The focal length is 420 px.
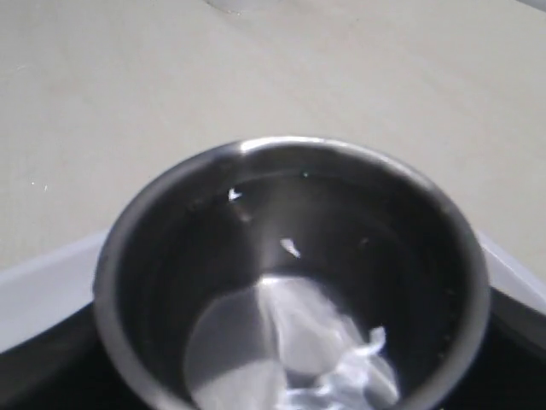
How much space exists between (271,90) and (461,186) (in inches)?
5.45

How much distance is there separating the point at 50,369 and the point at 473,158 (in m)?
0.23

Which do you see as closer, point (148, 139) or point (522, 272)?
point (522, 272)

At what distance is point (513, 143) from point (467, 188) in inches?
2.18

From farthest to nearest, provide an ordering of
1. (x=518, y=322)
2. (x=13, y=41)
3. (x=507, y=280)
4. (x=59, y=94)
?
1. (x=13, y=41)
2. (x=59, y=94)
3. (x=507, y=280)
4. (x=518, y=322)

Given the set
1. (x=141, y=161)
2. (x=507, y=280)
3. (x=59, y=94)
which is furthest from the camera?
(x=59, y=94)

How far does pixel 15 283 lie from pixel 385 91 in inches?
9.46

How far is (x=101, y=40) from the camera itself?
34.6cm

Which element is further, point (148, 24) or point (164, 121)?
point (148, 24)

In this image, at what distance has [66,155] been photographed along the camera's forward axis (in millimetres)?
238

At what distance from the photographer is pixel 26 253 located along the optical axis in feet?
0.61

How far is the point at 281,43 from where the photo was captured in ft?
1.12

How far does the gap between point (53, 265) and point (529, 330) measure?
6.80 inches

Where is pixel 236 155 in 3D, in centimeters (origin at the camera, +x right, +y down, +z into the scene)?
(-0.9, -0.8, 10.3)

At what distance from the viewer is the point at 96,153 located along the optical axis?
0.24 metres

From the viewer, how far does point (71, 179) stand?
22.4 centimetres

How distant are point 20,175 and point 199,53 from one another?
0.535 feet

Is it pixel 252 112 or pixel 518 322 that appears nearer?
pixel 518 322

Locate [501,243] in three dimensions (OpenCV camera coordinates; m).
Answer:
(0.104, 0.025, 0.192)

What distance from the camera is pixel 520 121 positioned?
0.868ft

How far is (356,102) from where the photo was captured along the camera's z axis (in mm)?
280

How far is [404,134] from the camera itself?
255 mm

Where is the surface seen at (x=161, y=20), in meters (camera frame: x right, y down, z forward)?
(-0.098, -0.148, 0.374)
